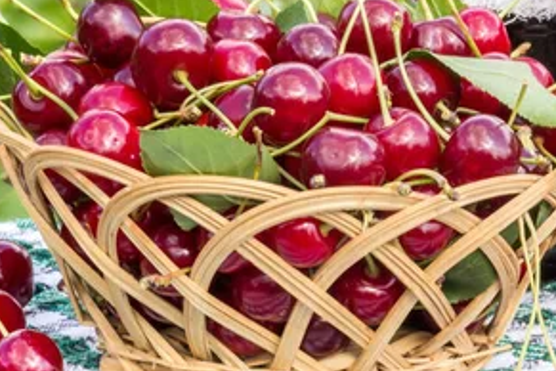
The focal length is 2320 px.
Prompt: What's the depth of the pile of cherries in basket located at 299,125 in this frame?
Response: The camera depth at the pile of cherries in basket located at 299,125 is 0.698 m.

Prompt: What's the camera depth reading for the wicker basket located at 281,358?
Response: Along the camera's viewing axis, the wicker basket located at 281,358 is 0.723 m out.

